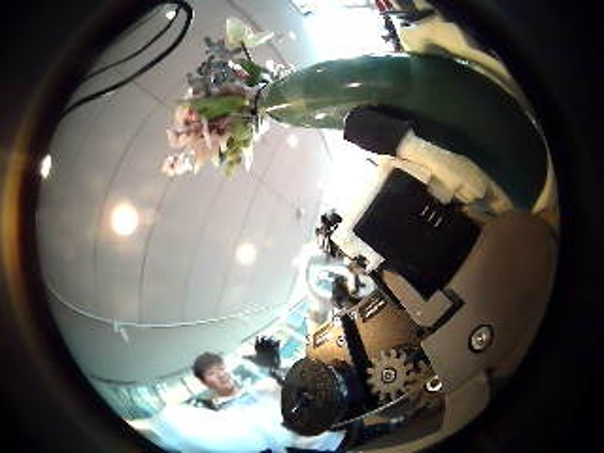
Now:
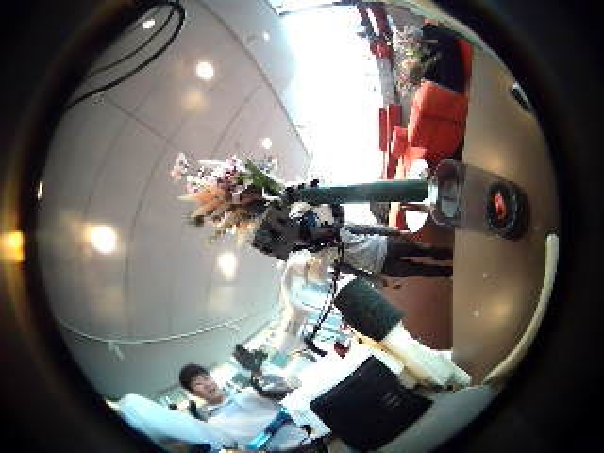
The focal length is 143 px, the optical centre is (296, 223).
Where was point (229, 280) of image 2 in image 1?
[246, 270]
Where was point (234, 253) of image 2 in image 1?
[254, 245]
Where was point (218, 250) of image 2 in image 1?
[238, 240]
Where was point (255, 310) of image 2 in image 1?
[268, 303]
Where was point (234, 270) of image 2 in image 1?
[253, 261]
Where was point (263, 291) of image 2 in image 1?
[277, 285]
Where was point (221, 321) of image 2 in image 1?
[234, 311]
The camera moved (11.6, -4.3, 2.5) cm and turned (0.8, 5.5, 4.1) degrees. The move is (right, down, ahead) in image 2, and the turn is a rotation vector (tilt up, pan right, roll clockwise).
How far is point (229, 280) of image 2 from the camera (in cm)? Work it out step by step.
In image 1: (246, 270)
Lens distortion: too large to triangulate
Depth by eye ~ 203.5 cm
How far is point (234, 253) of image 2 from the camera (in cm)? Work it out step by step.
In image 1: (254, 245)
Lens distortion: small
With the camera's turn undone = (254, 245) rotated by (-0.8, -5.5, -4.1) degrees = (240, 251)
Shift in x = 240 - 234 = 6 px, too small to triangulate
Depth by eye ~ 213.0 cm
